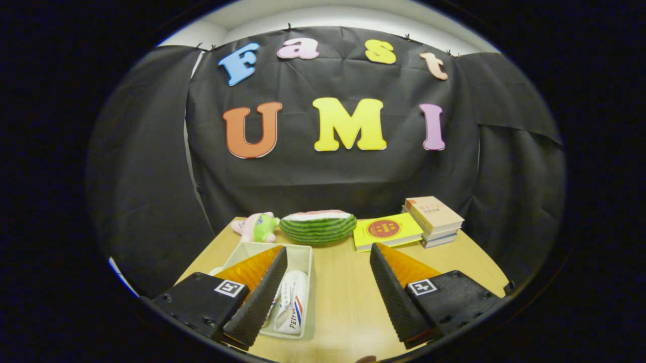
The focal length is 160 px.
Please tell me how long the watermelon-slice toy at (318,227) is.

Judging from the image, the watermelon-slice toy at (318,227) is about 10.9 inches long.

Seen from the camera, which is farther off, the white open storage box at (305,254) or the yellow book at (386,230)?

Of the two, the white open storage box at (305,254) and the yellow book at (386,230), the farther is the yellow book.

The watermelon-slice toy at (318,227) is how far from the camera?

The range from the camera to the watermelon-slice toy at (318,227) is 20.6 inches.

